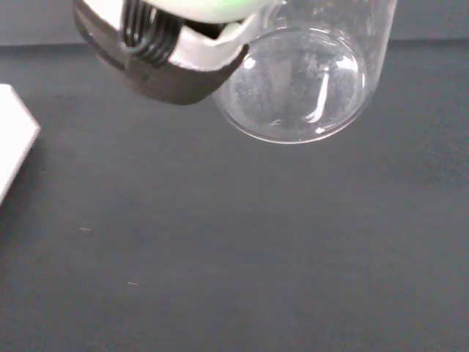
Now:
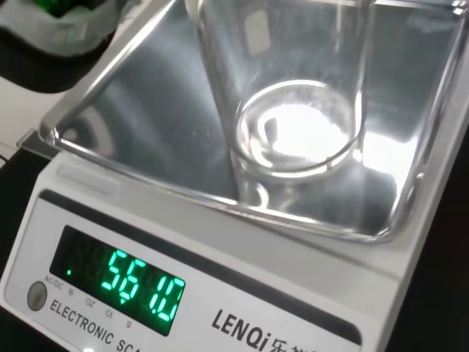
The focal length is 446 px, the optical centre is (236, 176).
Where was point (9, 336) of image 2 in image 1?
out of view
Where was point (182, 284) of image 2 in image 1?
out of view
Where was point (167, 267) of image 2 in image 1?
out of view
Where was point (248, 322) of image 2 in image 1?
out of view
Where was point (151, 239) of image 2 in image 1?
out of view
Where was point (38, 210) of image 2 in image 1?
out of view
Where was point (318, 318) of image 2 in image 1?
out of view
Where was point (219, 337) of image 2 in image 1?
out of view
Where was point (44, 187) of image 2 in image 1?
out of view
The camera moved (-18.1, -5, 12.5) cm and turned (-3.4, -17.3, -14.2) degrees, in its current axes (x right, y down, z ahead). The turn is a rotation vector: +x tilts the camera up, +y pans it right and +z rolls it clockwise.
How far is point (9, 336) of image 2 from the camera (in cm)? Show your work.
In image 1: out of view, so can't triangulate
Depth by eye ≈ 22.8 cm
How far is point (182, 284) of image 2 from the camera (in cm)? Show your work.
In image 1: out of view, so can't triangulate
Depth by eye ≈ 20.0 cm
